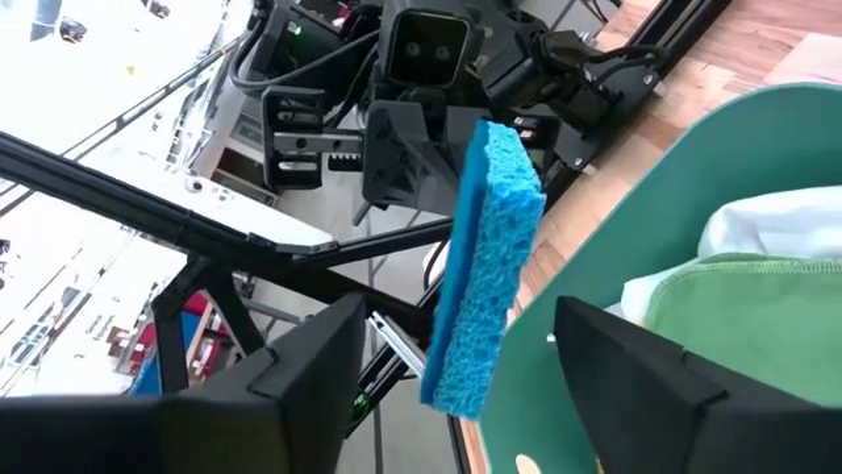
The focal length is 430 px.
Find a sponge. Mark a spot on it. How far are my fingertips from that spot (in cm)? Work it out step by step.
Where the fingertips would meet: at (462, 312), depth ≈ 10.9 cm
Sponge: at (479, 252), depth ≈ 7.5 cm
Ahead = object depth - fingertip depth = 7.5 - 10.9 = -3.4 cm
Right of the fingertips ≈ 0.0 cm
Down from the fingertips ≈ -1.6 cm
Distance = √(ahead² + right² + down²) = √((-3.4)² + 0.0² + (-1.6)²) = 3.8 cm
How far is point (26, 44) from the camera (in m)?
2.85
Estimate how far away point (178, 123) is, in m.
4.09
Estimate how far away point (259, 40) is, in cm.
27.7
